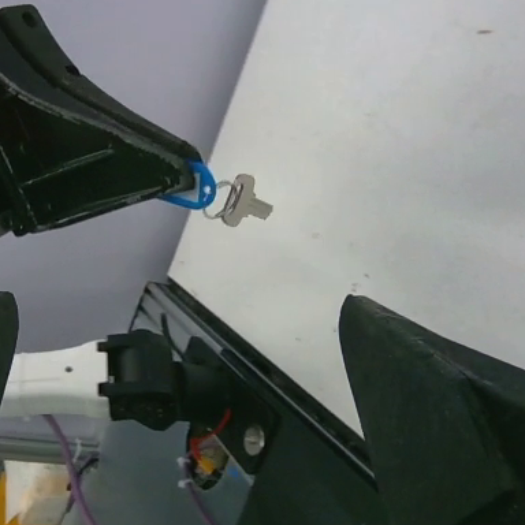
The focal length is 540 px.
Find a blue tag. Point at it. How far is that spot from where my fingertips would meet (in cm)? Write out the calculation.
Where the fingertips would meet: at (177, 305), depth ≈ 14.9 cm
Blue tag: at (207, 193), depth ≈ 23.2 cm
Forward = object depth − fingertip depth = 23.2 − 14.9 = 8.3 cm
Right of the fingertips ≈ 1.1 cm
Down from the fingertips ≈ -3.8 cm
Total distance = √(forward² + right² + down²) = √(8.3² + 1.1² + (-3.8)²) = 9.2 cm
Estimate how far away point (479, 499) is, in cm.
8.0
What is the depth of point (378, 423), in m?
0.122
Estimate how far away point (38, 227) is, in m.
0.249
